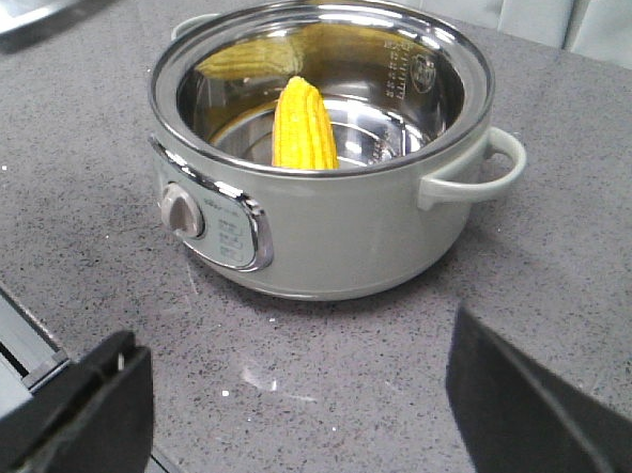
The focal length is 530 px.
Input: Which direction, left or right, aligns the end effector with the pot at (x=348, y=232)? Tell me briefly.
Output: Right, as far as I can tell.
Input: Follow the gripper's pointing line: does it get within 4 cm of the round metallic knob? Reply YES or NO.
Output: NO
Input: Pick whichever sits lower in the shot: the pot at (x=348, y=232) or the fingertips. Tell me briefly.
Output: In the shot, the fingertips appear lower than the pot at (x=348, y=232).
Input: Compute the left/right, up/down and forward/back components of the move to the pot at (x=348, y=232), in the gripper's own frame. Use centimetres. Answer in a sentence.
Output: Move the gripper 3.3 cm to the right, 4.8 cm down and 19.9 cm forward.
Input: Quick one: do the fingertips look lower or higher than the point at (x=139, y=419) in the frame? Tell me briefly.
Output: The fingertips are higher in the frame.
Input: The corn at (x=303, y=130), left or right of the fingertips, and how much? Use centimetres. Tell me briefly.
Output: 0.7 cm to the right, roughly.
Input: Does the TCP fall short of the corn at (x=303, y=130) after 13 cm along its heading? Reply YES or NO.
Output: YES
